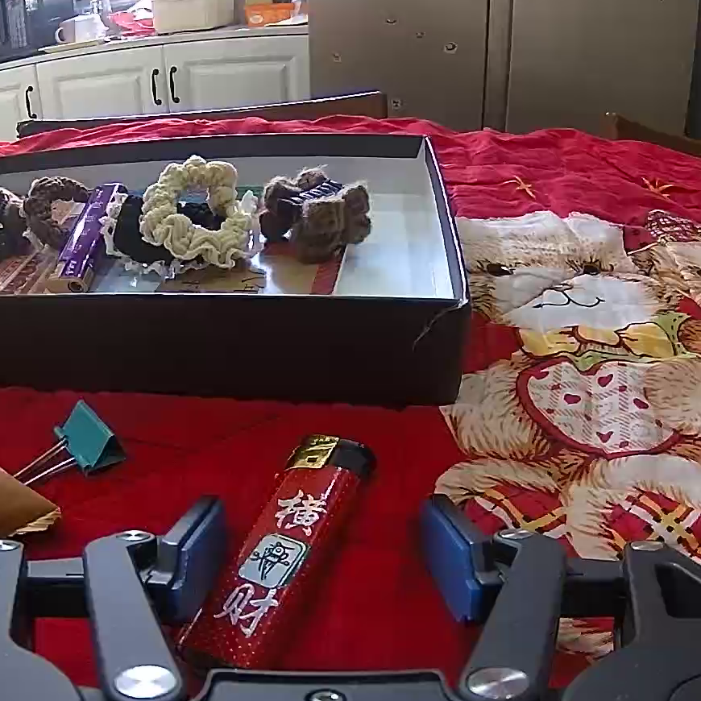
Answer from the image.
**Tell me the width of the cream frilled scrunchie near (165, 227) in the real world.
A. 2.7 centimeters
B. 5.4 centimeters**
B

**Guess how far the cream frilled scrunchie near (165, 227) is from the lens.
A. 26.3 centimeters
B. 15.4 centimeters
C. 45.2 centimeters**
A

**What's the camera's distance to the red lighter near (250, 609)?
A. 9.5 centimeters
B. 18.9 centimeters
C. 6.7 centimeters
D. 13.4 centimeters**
D

